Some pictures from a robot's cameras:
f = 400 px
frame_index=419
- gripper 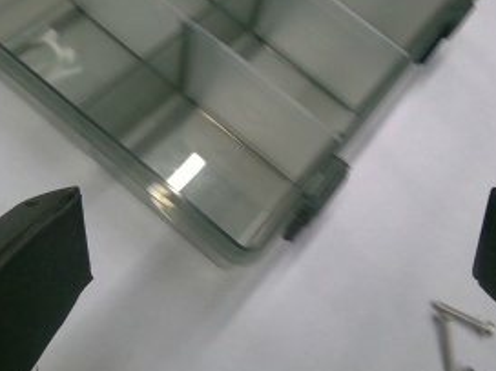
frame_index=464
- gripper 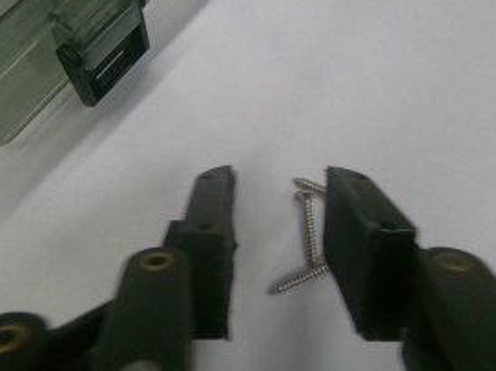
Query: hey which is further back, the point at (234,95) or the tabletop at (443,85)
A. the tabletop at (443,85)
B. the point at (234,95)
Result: A. the tabletop at (443,85)
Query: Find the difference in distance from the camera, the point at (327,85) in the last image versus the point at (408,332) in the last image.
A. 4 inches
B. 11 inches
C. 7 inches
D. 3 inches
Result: D. 3 inches
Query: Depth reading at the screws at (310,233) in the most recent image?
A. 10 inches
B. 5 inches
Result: B. 5 inches
